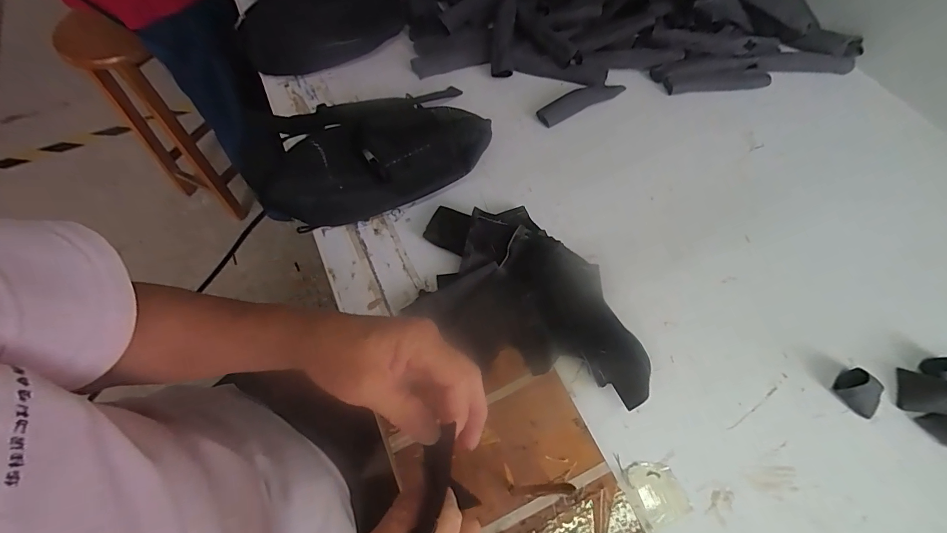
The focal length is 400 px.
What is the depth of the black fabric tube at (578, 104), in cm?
57.0
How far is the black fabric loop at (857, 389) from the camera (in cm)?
39.8
